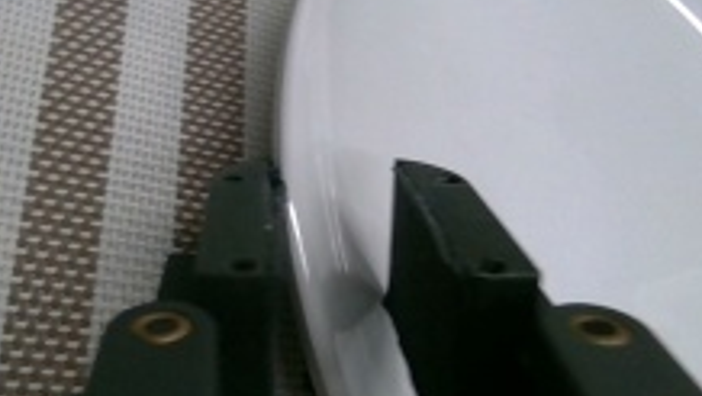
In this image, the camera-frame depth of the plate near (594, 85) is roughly 17.7cm.
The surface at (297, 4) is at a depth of 10.0cm.
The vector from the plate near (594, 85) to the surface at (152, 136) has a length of 11.4cm.
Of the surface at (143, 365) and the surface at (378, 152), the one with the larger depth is the surface at (378, 152).
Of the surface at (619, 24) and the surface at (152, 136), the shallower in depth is the surface at (152, 136).
